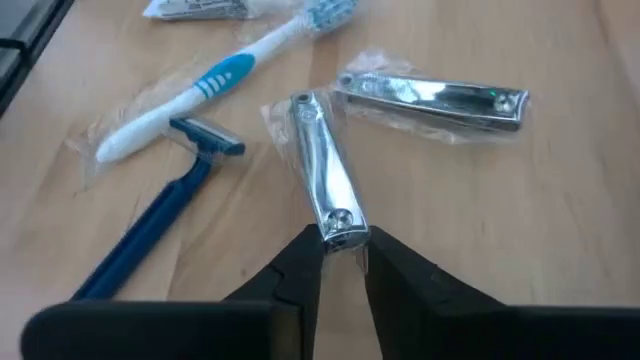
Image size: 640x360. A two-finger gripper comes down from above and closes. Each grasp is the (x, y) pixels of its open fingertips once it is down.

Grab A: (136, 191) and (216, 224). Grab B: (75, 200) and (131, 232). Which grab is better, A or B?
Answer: A

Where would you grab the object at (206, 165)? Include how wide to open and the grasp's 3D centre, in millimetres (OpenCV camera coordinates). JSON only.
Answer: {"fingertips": [[149, 180], [212, 216]], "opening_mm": 40, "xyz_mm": [-62, 7, 145]}

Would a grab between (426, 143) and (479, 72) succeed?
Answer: Yes

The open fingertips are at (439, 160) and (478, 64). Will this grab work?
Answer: Yes

